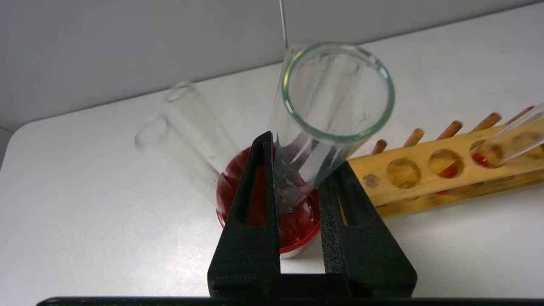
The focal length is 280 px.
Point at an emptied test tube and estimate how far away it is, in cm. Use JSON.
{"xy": [518, 139], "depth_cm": 18.5}
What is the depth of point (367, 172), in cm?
19.2
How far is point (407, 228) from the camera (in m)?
0.257
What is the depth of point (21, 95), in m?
0.333
